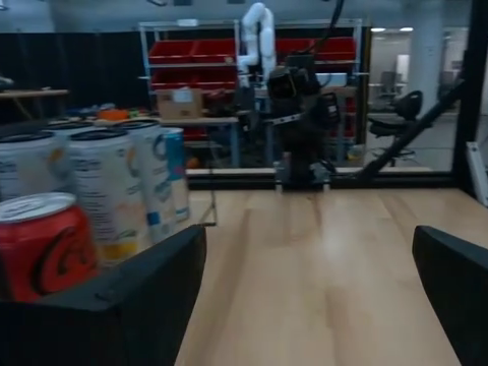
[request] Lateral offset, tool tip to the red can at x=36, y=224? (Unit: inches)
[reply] left: 6.8
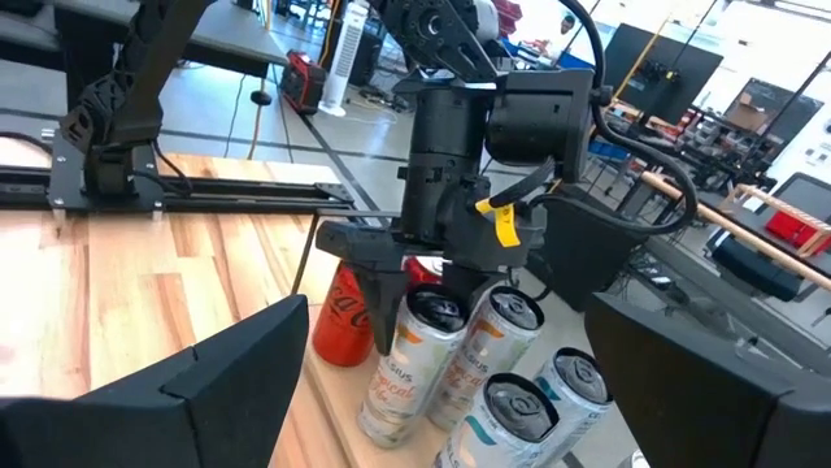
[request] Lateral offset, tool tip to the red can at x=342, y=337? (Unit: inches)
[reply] left: 3.2
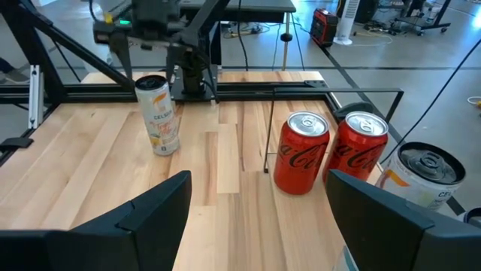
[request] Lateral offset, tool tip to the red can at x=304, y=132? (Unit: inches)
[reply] right: 2.9
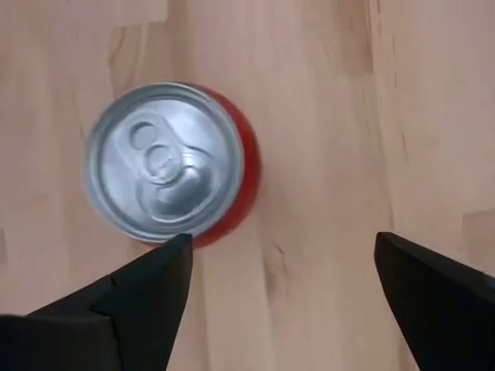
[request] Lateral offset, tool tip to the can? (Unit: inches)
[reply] left: 1.6
